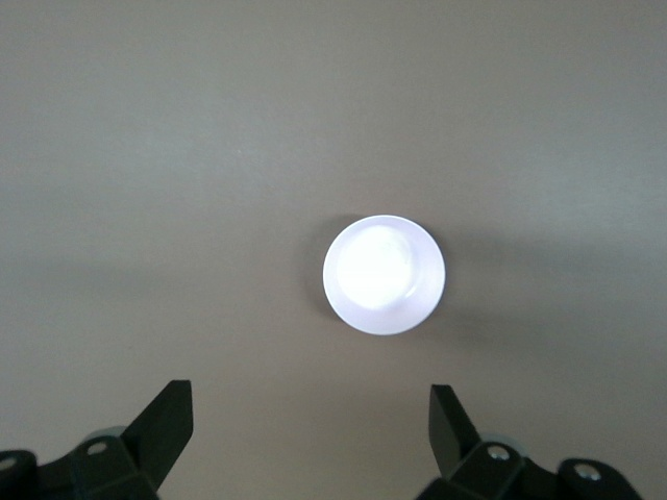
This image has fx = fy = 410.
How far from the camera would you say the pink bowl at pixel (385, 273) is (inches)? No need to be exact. Roughly 17 inches
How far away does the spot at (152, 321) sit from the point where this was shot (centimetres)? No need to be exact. Roughly 46 centimetres
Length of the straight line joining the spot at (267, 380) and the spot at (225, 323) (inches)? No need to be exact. Roughly 3 inches
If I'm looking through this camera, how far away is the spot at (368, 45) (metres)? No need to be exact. Roughly 0.41 metres
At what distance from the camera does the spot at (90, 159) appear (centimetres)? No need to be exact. Roughly 43 centimetres
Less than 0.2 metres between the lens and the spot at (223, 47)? No
